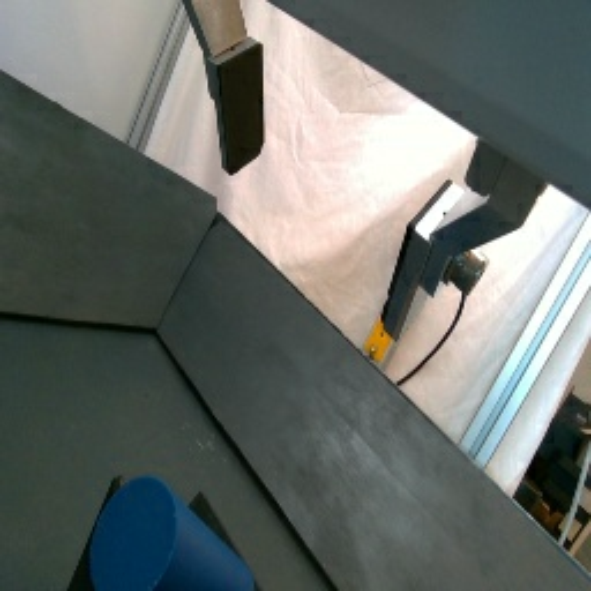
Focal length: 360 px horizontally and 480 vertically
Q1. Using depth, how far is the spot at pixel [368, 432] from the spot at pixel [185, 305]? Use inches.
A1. approximately 12.2 inches

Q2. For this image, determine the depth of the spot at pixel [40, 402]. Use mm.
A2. approximately 333 millimetres

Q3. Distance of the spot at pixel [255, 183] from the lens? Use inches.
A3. approximately 30.0 inches

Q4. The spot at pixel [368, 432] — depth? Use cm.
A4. approximately 45.9 centimetres

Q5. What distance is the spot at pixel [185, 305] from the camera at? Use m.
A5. approximately 0.569 metres

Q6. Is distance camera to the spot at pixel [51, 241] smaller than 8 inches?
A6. no

